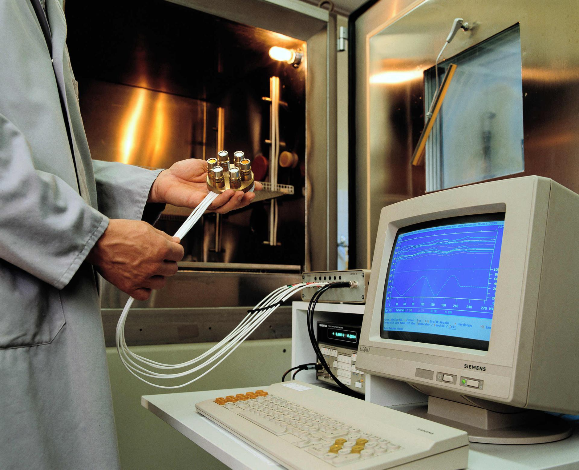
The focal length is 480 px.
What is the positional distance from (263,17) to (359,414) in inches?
60.4

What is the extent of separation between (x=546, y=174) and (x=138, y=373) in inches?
44.4

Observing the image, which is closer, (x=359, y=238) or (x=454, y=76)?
(x=454, y=76)

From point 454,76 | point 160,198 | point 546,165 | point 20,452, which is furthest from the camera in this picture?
point 454,76

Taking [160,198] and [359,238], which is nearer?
[160,198]

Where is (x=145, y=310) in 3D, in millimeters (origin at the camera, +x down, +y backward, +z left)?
(207, -1310, 392)

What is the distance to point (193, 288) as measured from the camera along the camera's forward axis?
60.0 inches

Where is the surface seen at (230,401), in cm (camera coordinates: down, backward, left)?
(28, -81, 10)

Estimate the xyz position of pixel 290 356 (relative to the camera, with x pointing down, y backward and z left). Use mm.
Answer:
(390, -1537, -4)

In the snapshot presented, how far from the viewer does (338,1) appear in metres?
1.91

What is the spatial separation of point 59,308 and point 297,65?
1.55m

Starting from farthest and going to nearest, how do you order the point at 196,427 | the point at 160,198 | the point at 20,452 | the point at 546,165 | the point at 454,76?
the point at 454,76
the point at 546,165
the point at 160,198
the point at 196,427
the point at 20,452

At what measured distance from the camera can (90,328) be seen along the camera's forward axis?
0.68 metres

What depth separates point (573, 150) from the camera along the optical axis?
43.9 inches

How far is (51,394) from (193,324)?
732 millimetres

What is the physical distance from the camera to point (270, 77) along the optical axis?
2000 mm

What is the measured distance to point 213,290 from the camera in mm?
1568

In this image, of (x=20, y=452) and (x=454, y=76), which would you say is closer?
(x=20, y=452)

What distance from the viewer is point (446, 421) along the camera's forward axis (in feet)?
2.47

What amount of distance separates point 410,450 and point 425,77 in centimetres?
142

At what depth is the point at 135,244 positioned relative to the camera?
67 centimetres

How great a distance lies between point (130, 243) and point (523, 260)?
52 cm
